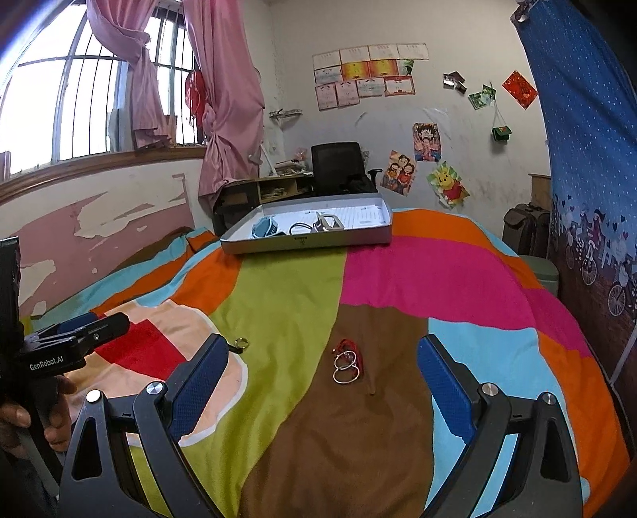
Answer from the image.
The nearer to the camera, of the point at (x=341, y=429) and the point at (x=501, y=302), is the point at (x=341, y=429).
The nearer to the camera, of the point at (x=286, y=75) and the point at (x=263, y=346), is the point at (x=263, y=346).
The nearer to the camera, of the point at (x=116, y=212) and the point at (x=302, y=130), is the point at (x=116, y=212).
